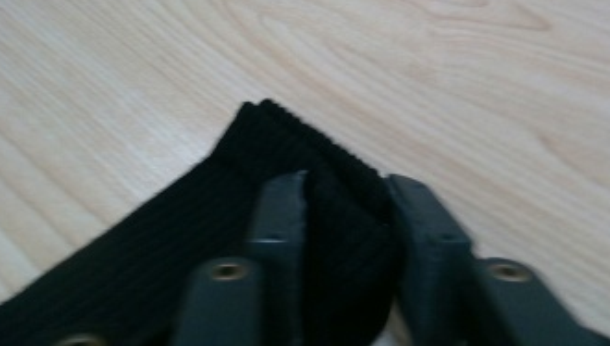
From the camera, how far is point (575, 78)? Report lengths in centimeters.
The camera sees point (575, 78) at a depth of 13.5 cm.

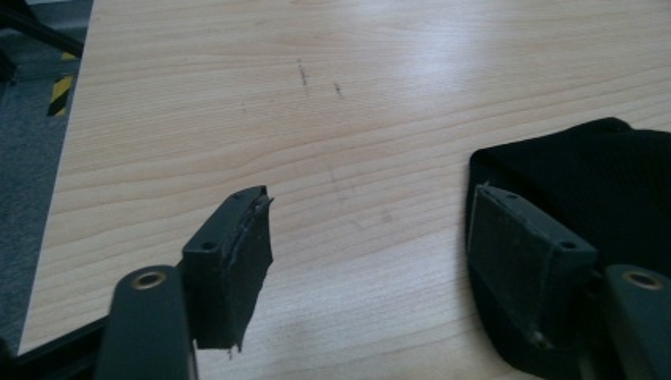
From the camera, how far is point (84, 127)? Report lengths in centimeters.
The camera sees point (84, 127) at a depth of 20.6 cm.

